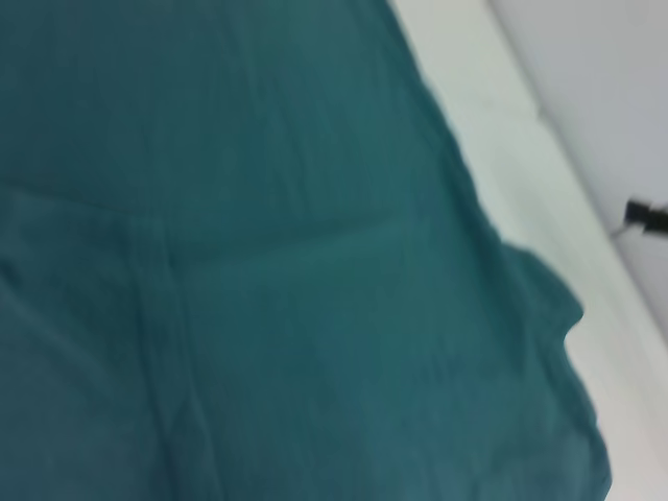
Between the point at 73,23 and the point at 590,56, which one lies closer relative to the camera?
the point at 73,23

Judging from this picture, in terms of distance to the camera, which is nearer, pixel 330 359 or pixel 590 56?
pixel 330 359

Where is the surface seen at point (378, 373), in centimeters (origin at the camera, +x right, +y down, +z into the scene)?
(3.1, 7.1, 38.0)

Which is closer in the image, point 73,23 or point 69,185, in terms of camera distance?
point 69,185

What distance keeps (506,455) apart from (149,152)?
304 millimetres

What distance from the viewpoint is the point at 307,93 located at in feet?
1.544

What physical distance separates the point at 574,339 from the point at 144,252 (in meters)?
0.450

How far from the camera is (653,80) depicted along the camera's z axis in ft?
2.660

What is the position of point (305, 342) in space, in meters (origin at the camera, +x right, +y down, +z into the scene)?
(-0.012, 0.048, 0.349)

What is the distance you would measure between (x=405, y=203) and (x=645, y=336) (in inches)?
16.62

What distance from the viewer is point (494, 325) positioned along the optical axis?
50.5cm

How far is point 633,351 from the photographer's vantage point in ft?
2.296

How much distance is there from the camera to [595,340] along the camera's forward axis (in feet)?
2.100

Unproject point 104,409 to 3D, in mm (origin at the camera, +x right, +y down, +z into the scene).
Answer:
(-87, 61, 251)

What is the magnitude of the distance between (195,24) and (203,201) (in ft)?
0.459

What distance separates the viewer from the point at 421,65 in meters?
0.649

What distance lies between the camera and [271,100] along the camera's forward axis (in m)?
0.435

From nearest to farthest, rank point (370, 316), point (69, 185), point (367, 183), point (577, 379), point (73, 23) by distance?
1. point (69, 185)
2. point (73, 23)
3. point (370, 316)
4. point (367, 183)
5. point (577, 379)

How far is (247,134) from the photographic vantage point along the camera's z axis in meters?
0.400

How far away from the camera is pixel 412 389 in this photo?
1.301 feet

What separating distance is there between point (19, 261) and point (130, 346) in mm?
56

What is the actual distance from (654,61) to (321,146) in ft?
1.875

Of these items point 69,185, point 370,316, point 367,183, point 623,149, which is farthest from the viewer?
point 623,149
